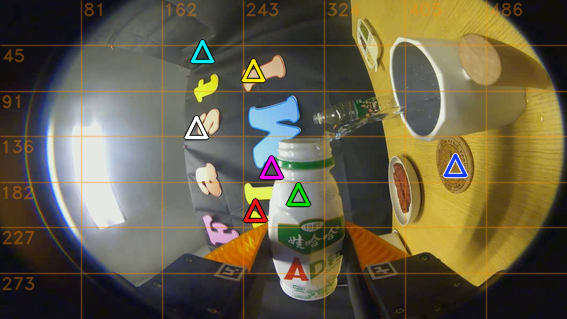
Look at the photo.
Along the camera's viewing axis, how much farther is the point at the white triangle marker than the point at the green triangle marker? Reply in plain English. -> 91 centimetres.
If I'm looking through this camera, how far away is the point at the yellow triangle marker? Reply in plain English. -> I'd say 81 centimetres.
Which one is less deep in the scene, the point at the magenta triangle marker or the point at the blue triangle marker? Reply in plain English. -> The point at the blue triangle marker sits closer.
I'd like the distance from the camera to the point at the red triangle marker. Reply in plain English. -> Estimated at 86 centimetres.
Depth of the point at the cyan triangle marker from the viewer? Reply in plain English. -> It's roughly 83 centimetres from the lens.
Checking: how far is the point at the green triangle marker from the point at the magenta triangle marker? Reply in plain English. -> I'd say 71 centimetres.
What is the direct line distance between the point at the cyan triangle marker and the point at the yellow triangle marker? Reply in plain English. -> I'd say 45 centimetres.
